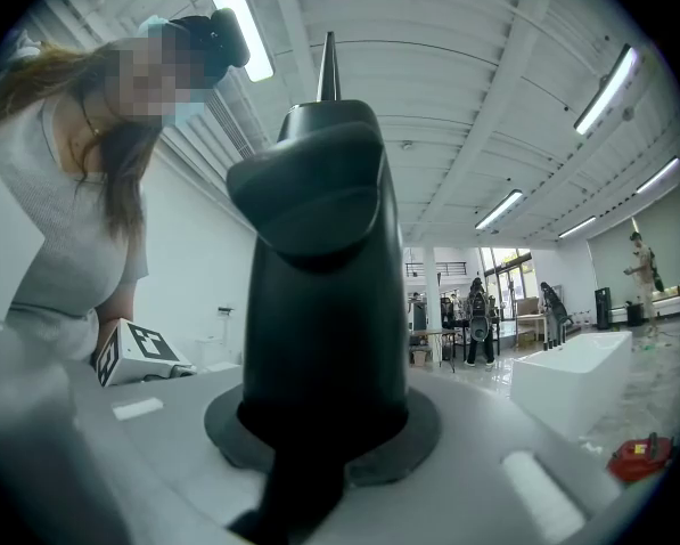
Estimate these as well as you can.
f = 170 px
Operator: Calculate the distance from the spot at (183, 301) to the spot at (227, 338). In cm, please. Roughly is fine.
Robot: 85 cm
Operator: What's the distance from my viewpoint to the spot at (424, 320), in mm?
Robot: 3490 mm
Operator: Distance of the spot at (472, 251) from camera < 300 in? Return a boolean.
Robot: true
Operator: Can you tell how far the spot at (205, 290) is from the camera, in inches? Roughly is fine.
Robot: 70 in
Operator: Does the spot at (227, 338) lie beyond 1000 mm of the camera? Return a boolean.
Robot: true
